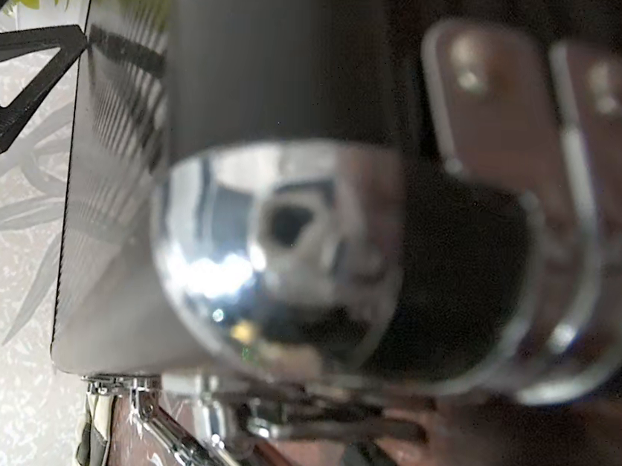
**Question:** the surface at column 102, row 423 or the surface at column 27, row 380 nearer to camera
**Answer:** The surface at column 102, row 423

**Question:** Work out how far the surface at column 106, row 451 is from the camera's viewpoint.
**Answer:** 41.7 cm

**Question:** Distance between the surface at column 70, row 384 and the surface at column 27, row 380 please
**Answer:** 5.2 cm

**Question:** depth of the surface at column 70, row 384
**Answer:** 58.9 cm

